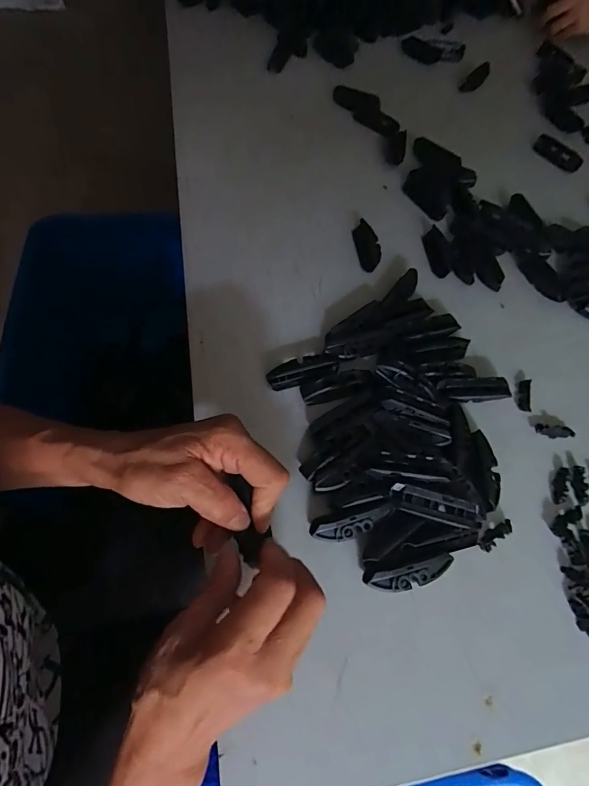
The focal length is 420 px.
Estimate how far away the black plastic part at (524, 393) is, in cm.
41.6
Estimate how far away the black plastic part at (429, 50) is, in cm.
67.1
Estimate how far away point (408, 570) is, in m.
0.317
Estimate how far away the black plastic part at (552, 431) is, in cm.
39.8
